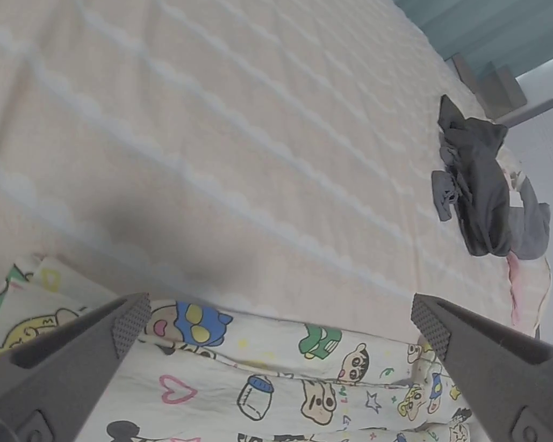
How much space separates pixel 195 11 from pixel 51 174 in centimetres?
23.5

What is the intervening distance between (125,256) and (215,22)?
0.876 ft

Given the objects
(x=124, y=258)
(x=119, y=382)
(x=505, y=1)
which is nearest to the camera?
(x=119, y=382)

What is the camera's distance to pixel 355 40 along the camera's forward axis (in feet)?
1.549

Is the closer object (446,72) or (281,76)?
(281,76)

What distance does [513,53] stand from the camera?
1.150m

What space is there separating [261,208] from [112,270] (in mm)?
133

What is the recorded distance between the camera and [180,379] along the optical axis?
15.3cm

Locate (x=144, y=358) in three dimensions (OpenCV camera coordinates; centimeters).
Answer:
(-7.2, 7.9, 14.3)

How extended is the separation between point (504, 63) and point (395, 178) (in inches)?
68.29

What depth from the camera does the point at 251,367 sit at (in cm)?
19.7

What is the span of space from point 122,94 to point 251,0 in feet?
0.842

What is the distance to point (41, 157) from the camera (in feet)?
0.489

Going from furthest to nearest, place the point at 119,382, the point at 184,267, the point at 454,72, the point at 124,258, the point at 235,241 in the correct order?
the point at 454,72 > the point at 235,241 > the point at 184,267 > the point at 124,258 > the point at 119,382

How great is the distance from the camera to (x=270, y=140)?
27.4 centimetres

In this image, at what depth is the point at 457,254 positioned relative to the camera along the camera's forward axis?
495 mm

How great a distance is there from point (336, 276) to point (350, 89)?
291mm

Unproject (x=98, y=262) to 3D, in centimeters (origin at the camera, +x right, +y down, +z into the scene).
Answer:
(-11.5, 3.1, 16.6)

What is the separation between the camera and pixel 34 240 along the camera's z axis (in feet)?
0.467

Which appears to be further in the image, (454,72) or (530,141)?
(454,72)

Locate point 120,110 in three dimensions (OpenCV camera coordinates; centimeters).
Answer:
(-12.3, -8.2, 18.7)

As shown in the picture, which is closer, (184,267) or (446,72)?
(184,267)

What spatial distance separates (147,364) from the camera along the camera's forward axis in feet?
0.470
